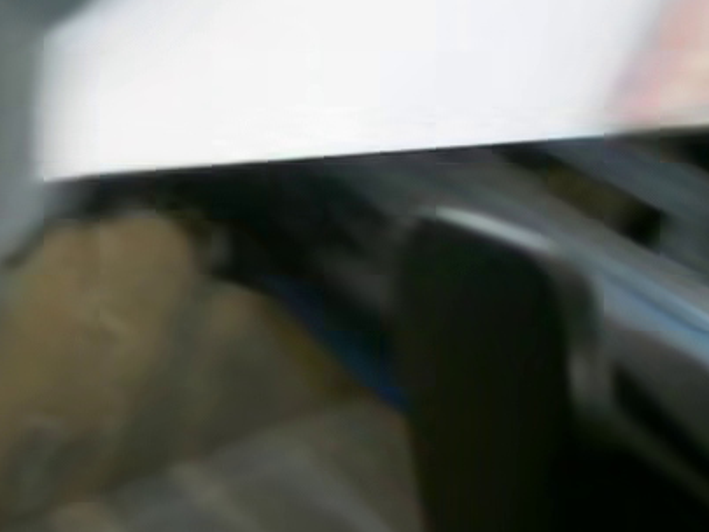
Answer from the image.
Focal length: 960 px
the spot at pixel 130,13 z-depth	16.7 centimeters.
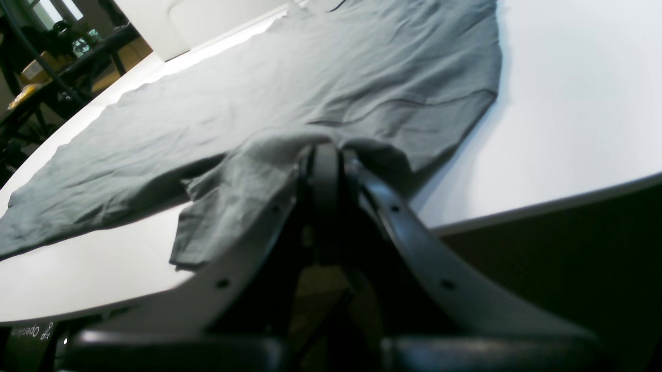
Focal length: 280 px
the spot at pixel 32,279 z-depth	24.6 centimeters.
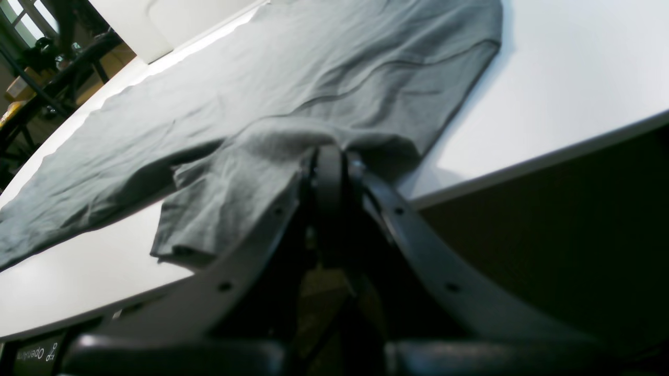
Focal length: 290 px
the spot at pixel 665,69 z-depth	12.6 centimeters.
